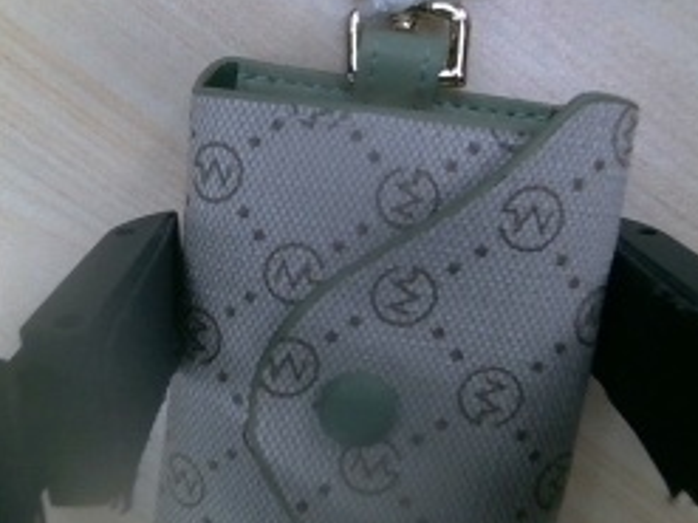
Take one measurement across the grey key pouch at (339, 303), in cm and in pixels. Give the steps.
Physical span ≈ 4.9 cm
Edge pixels: (190, 290), (595, 327)
Span in the image = √((595 − 190)² + (327 − 290)²) = 407 px
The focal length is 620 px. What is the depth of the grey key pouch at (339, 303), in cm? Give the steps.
Distance from the camera = focal length × physical span / span in the image = 620 × 4.9 / 407 = 7.5 cm
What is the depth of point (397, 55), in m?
0.091
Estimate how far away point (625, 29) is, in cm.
9.7
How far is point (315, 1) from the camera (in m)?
0.101
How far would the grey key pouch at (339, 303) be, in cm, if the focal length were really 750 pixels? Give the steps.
Distance from the camera = focal length × physical span / span in the image = 750 × 4.9 / 407 = 9.0 cm
